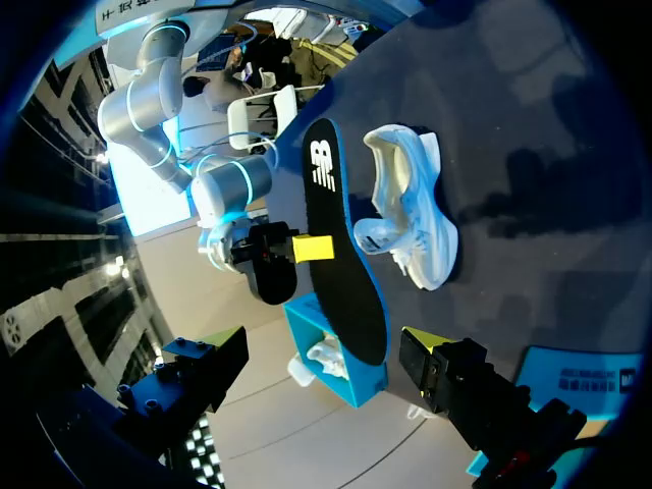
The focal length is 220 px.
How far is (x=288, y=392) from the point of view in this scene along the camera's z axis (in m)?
2.006

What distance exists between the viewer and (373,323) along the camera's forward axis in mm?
187

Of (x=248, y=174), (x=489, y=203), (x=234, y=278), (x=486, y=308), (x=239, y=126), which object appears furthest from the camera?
(x=234, y=278)

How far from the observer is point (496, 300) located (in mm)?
276

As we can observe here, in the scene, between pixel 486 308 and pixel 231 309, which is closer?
pixel 486 308

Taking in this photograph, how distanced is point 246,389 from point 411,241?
8.515ft

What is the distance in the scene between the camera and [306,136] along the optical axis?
0.207m

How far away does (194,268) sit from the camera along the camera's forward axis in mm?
2063

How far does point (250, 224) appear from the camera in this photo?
34.4cm

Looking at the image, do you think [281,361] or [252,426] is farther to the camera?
[281,361]

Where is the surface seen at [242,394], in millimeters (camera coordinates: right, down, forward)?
(-942, 1686, 1957)

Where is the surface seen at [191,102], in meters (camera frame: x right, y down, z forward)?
(-1.395, -1.541, 1.536)

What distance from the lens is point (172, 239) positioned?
1.868m

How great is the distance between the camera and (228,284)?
2340 mm

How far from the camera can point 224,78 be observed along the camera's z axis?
1.380m

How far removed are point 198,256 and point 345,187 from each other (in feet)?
7.721

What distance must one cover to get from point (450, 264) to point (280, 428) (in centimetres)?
212.3

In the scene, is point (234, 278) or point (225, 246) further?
point (234, 278)

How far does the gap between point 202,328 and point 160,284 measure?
2.467ft

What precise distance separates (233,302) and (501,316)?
8.579 ft

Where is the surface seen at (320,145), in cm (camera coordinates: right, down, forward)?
(-0.4, -10.2, 19.4)

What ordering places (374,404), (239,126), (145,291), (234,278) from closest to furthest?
(239,126)
(374,404)
(234,278)
(145,291)

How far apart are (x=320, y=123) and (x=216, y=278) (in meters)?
2.437
